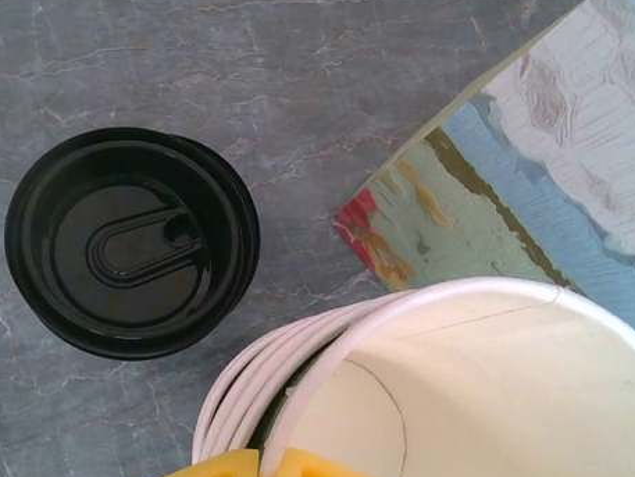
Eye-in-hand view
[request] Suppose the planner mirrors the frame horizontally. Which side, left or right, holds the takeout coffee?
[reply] right
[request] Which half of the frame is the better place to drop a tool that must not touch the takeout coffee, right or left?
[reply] right
